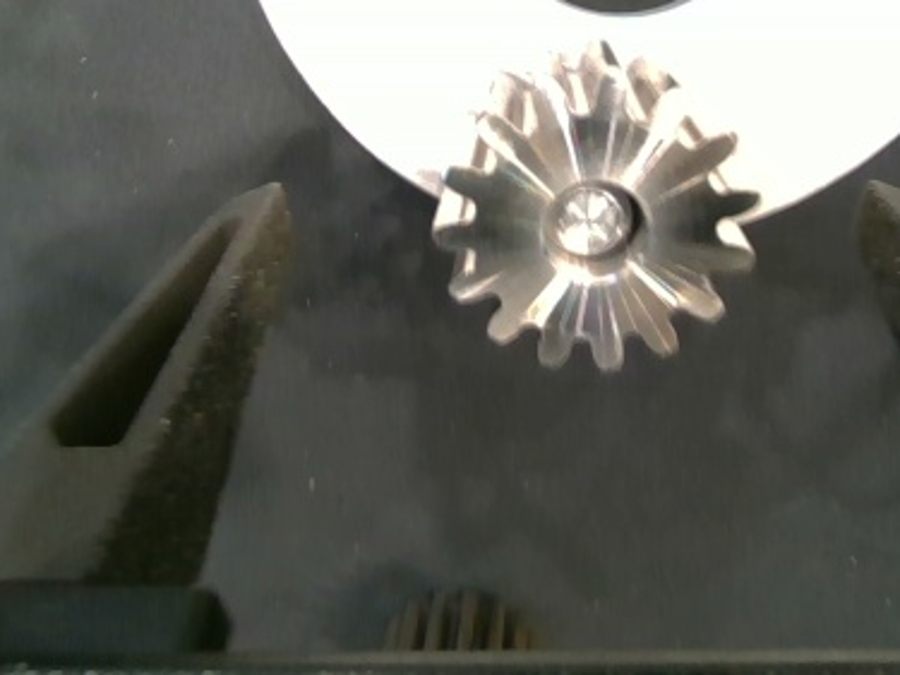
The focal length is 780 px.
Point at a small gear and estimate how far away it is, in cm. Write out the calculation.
Position in the image: (589, 210)
Edges: (541, 329), (672, 81)
Size in pixels = sqrt((672 - 541)^2 + (329 - 81)^2) = 280 px
Real size ≈ 4.3 cm
Distance from the camera = focal length * real size / size in pixels = 780 * 4.3 / 280 = 12.0 cm
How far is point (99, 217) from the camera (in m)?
0.169
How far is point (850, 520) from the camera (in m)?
0.189
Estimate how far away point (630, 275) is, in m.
0.111
